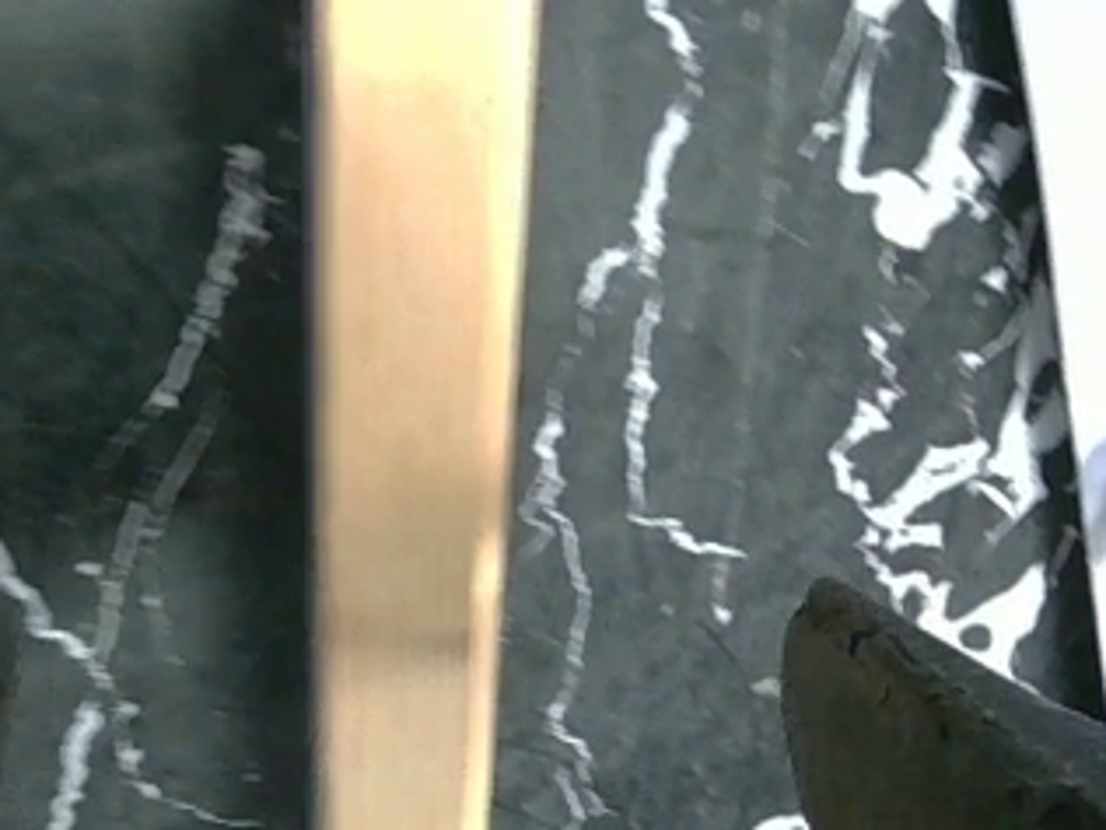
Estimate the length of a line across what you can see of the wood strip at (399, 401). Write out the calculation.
Actual size ≈ 2.0 cm
Edges: (315, 401), (511, 403)
Apparent size = √((511 - 315)² + (403 - 401)²) = 196 px
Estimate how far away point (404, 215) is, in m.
0.143
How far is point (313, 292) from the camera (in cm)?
15.1
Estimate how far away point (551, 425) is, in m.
0.175
